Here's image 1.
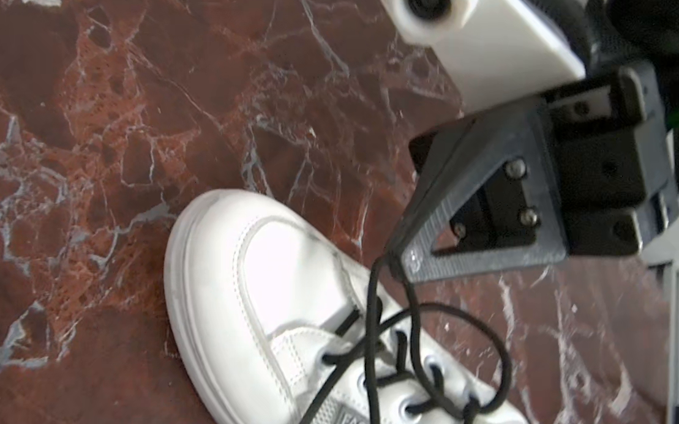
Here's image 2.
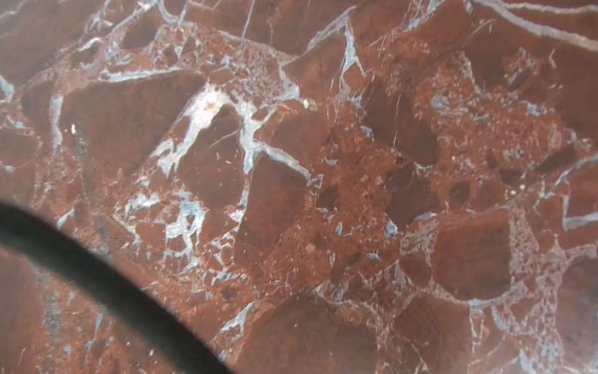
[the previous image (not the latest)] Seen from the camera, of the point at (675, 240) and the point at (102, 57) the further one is the point at (675, 240).
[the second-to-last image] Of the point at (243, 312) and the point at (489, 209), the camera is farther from the point at (489, 209).
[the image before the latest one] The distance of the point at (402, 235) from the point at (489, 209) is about 5.8 cm.
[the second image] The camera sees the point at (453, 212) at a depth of 13.7 cm.
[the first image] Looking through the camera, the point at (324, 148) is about 28.4 cm away.
